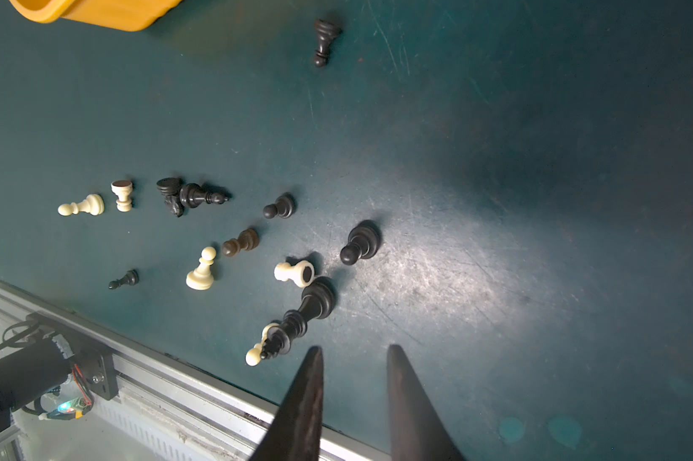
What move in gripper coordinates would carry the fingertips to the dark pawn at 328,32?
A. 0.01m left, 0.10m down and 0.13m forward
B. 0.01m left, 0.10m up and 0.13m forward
B
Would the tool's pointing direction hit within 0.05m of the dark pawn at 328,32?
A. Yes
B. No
B
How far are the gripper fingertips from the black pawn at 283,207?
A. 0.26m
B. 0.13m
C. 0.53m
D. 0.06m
B
